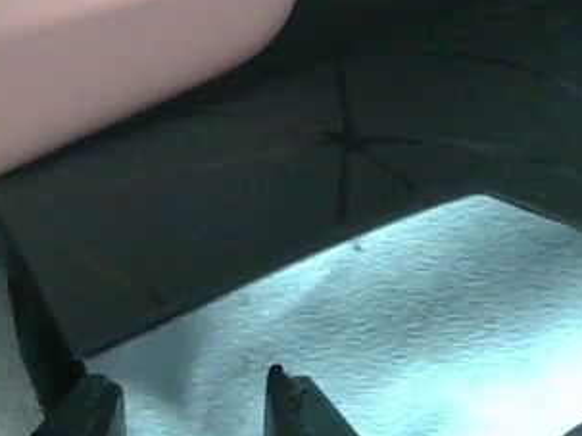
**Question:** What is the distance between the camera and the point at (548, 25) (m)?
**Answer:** approx. 0.104 meters

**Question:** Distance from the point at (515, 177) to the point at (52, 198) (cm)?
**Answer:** approx. 5.3 centimeters

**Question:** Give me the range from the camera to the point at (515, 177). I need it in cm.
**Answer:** approx. 8.6 centimeters

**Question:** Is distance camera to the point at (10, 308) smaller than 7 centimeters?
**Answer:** no

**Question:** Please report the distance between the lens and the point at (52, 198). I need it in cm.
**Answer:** approx. 8.7 centimeters

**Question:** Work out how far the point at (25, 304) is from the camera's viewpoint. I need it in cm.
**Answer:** approx. 11.5 centimeters

